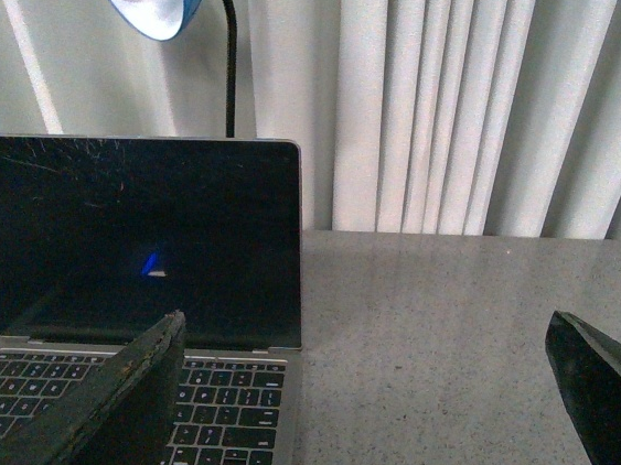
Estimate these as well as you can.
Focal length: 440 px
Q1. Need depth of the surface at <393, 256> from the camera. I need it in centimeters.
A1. 57.7 cm

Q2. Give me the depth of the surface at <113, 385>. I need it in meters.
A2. 0.074 m

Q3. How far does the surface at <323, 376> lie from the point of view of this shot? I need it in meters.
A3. 0.413 m

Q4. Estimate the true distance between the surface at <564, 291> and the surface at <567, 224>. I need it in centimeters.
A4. 15.0 cm

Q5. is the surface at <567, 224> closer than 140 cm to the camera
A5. Yes

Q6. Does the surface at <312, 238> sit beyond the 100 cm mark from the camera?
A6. No

